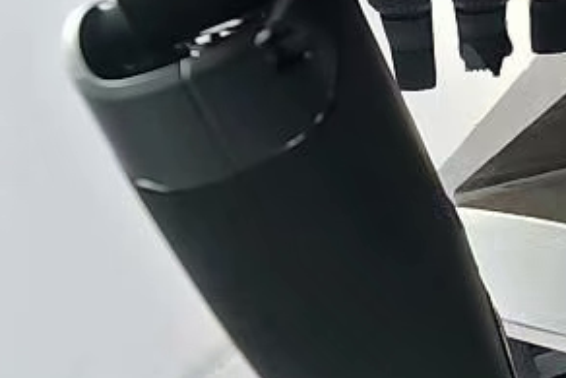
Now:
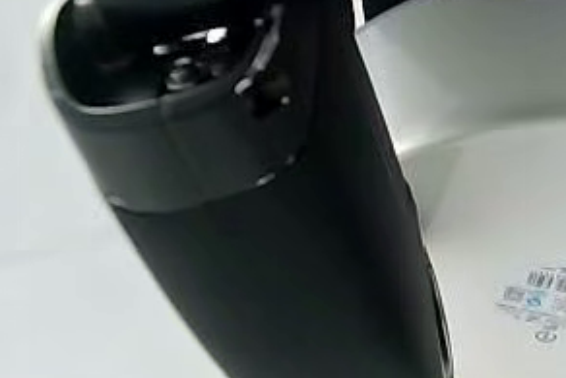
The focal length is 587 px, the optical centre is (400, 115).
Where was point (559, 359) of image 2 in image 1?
out of view
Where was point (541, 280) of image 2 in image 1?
out of view
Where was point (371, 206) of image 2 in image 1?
on the gripper
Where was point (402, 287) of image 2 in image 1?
on the gripper
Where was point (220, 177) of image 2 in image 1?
on the gripper
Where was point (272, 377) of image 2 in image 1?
on the gripper
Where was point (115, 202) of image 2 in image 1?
on the gripper
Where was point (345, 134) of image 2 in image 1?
on the gripper
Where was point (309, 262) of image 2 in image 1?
on the gripper
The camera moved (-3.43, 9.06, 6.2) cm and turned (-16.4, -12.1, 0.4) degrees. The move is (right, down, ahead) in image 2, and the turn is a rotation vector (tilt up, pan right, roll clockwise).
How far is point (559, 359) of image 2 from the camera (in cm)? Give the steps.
Match in image 1: out of view, so can't triangulate
Estimated depth ≈ 16.3 cm
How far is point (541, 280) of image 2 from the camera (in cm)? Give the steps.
Match in image 1: out of view, so can't triangulate
Estimated depth ≈ 14.8 cm
